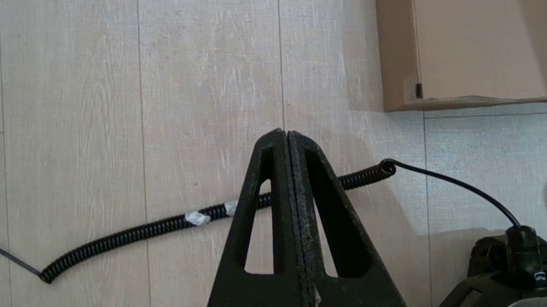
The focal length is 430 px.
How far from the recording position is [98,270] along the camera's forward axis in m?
0.621

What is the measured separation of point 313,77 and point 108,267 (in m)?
0.418

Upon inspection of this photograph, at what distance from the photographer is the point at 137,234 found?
613 millimetres

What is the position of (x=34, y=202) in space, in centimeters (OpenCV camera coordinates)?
(-35.7, 7.3, 61.9)

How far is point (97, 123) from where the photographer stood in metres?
0.630

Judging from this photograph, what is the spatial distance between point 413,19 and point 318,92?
169mm

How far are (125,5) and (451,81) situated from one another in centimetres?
50.2

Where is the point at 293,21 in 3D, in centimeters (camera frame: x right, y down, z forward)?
(2.9, -19.9, 65.9)

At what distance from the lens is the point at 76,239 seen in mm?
621

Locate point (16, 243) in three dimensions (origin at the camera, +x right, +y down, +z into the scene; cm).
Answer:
(-38.4, 13.3, 61.5)

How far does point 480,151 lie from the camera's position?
669 millimetres

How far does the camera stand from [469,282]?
0.467 meters

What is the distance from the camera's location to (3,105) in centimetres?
62.0

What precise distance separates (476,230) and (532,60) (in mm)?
271

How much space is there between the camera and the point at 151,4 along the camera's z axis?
0.644 metres

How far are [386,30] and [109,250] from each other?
51.6cm

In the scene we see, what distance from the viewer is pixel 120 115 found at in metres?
0.634

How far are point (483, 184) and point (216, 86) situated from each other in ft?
1.406
